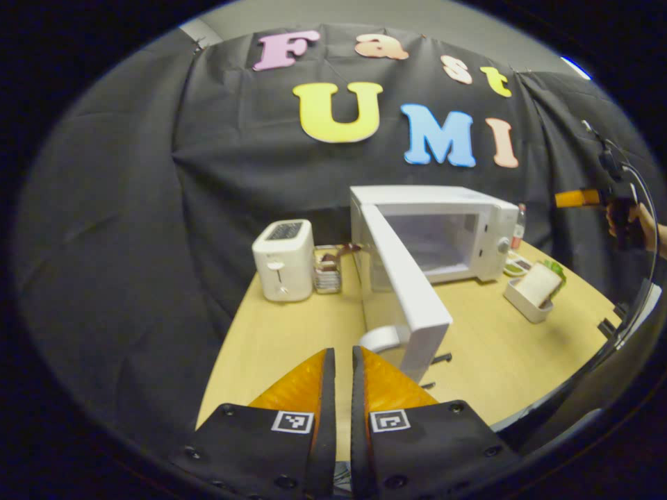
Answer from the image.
Prompt: Guess how far point (340, 186) is from the lens. Report lengths in centimeters. Roughly is fine. Don't use digits.
Response: eighty-two centimetres

Prompt: Say the depth of point (299, 380). Report lengths in centimeters. Roughly is fine. Don't use digits.
Response: ten centimetres

Prompt: Roughly how far is point (470, 180) from point (194, 157) in the actual scene? Report lengths in centimeters. Roughly is fine. Don't use digits.
Response: one hundred eighteen centimetres

